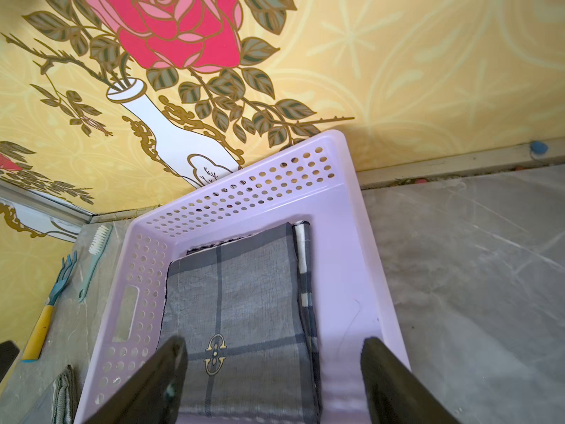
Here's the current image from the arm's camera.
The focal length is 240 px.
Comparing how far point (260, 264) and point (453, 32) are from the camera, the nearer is point (453, 32).
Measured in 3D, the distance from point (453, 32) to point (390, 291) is 208 mm.
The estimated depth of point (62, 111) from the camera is 312 mm.
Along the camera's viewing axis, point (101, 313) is 428 mm out.
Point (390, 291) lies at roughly 243 mm from the camera.
